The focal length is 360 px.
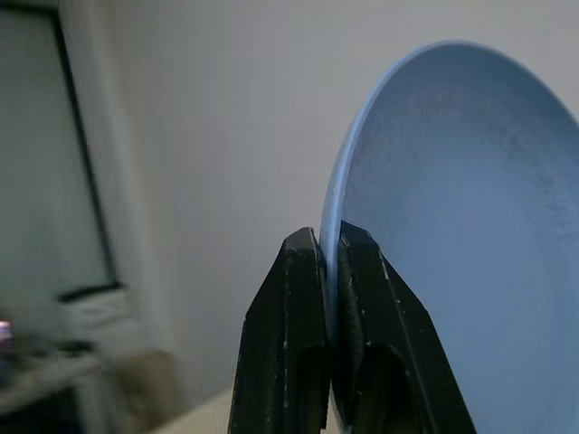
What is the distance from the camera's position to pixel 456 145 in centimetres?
14.7

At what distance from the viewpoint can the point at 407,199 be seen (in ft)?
0.43

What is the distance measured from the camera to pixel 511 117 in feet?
0.53

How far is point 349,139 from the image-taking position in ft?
0.30

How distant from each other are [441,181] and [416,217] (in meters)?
0.02

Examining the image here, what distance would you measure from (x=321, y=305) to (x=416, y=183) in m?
0.09

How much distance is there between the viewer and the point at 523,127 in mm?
167

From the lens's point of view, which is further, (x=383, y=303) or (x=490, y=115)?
(x=490, y=115)

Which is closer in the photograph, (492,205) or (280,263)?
(280,263)

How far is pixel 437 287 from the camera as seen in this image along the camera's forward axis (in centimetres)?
13.3

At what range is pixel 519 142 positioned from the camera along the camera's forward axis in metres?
0.17

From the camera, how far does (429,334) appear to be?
63 mm

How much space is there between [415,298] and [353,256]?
0.01 meters

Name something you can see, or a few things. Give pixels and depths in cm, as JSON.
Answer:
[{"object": "blue plate", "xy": [451, 235], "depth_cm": 14.2}]

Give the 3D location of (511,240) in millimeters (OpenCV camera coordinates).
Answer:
(104, 11, 162)

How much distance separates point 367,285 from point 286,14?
0.88 metres

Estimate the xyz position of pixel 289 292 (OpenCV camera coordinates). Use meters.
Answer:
(0.001, 0.014, 0.067)
